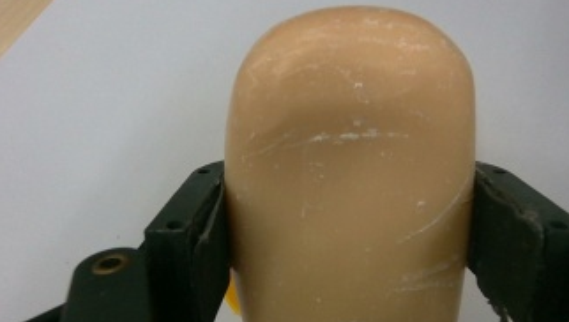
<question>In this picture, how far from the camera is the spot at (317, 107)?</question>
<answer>7.4 cm</answer>
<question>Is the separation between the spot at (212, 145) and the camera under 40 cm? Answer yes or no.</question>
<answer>yes</answer>
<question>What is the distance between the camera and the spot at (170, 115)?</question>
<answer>24.0 cm</answer>
